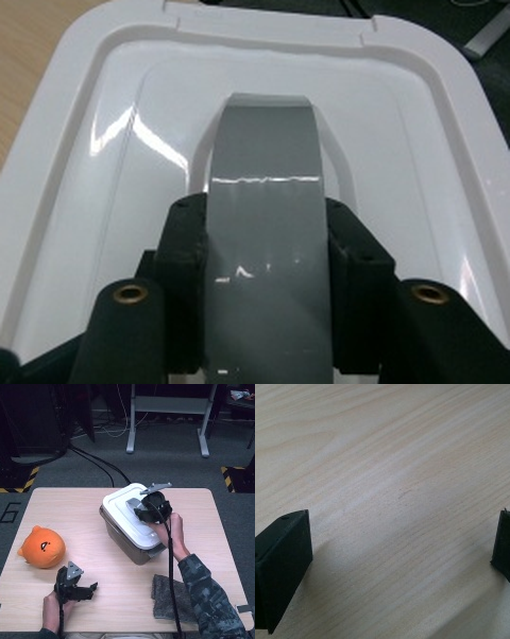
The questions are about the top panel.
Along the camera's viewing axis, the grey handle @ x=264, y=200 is 9.3 cm out.
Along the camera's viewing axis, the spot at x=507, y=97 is 144.1 cm out.
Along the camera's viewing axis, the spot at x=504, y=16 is 164.8 cm out.
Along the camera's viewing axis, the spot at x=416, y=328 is 6.5 cm out.
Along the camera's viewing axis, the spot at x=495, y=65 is 153.4 cm out.
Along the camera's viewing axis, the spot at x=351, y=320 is 8.0 cm out.
